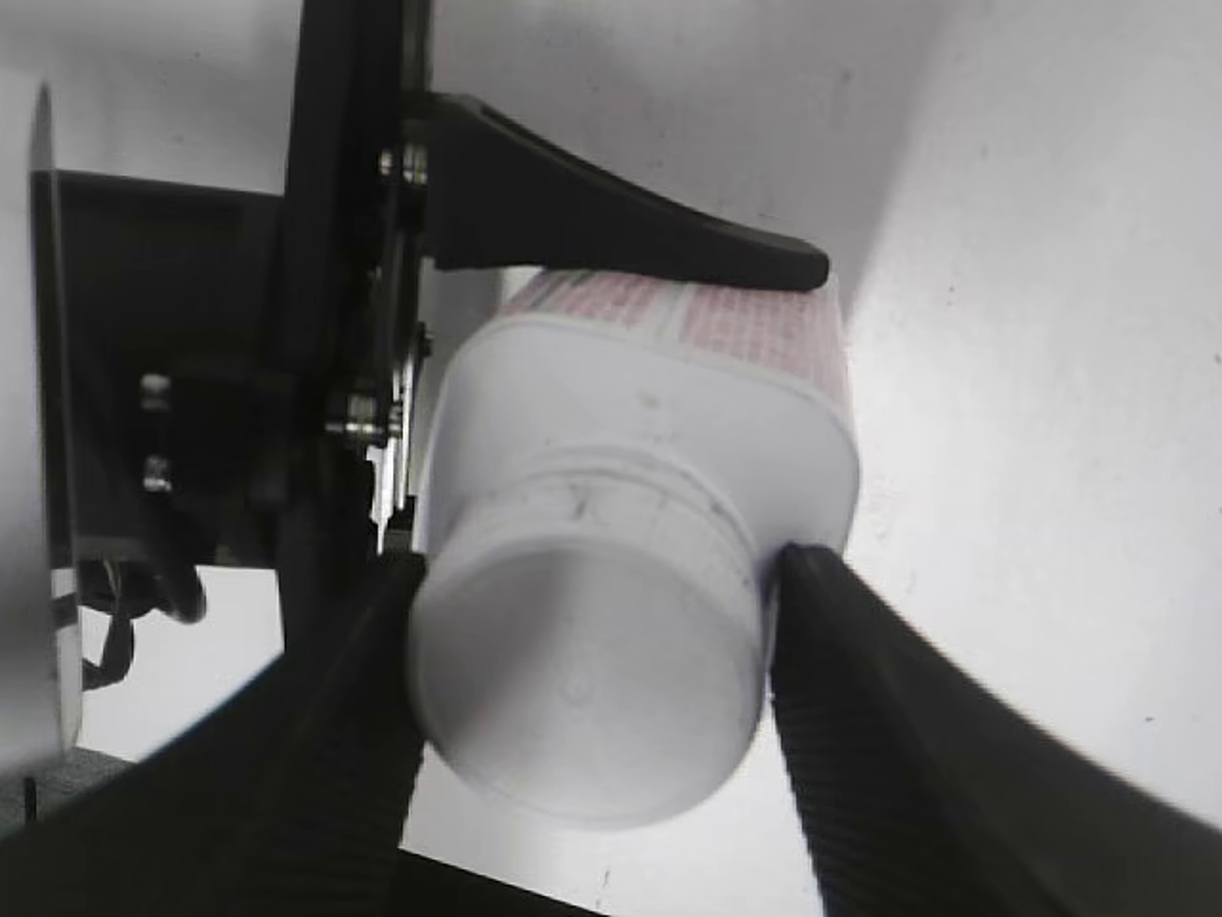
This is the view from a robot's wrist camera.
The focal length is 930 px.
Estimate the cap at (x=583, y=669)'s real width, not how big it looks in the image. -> Maybe 37 mm.
